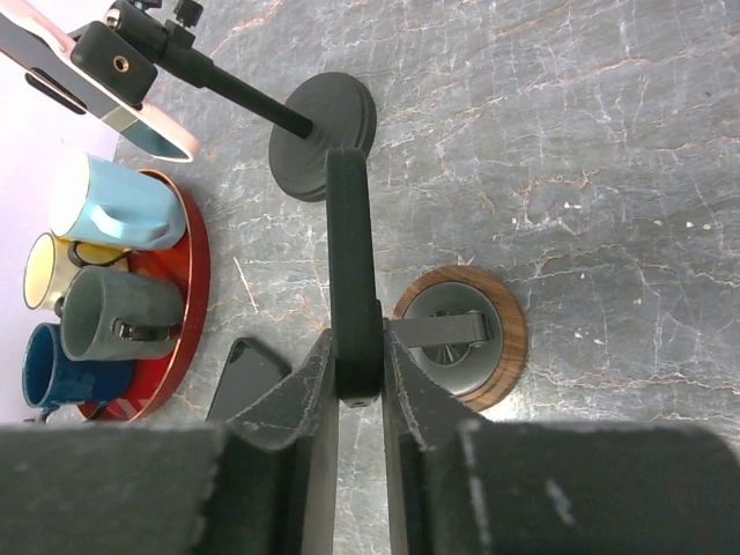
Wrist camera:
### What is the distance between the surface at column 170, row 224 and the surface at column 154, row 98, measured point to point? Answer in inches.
9.8 inches.

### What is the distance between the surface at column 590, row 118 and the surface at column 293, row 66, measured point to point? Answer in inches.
11.3 inches.

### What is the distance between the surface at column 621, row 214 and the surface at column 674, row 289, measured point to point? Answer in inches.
1.9 inches.

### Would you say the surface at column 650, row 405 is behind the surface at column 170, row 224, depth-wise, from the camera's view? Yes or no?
No.

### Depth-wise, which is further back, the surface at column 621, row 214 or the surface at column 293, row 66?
The surface at column 293, row 66.

